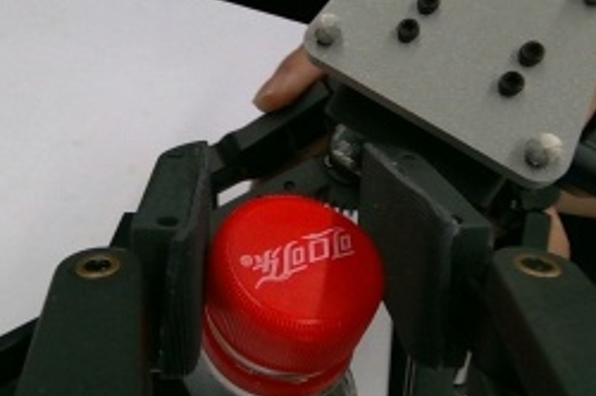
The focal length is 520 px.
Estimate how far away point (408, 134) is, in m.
0.142
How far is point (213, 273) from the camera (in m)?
0.090
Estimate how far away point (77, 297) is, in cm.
6.6
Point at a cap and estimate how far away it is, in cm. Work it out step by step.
Location: (292, 282)
Endpoints: (208, 291), (377, 305)
Size in pixels = √((377 - 208)² + (305 - 291)²) = 170 px
True size ≈ 2.9 cm
Distance = focal length · true size / size in pixels = 520 · 2.9 / 170 = 8.9 cm
